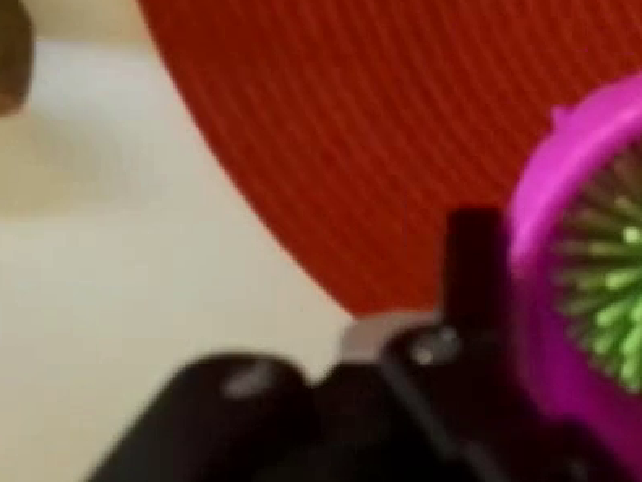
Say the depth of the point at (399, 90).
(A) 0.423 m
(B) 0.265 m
(B)
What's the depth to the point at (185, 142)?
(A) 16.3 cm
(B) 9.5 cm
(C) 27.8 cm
(C)
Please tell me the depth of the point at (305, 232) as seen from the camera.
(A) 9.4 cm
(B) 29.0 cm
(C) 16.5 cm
(B)
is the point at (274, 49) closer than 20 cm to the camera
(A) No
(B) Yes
(A)
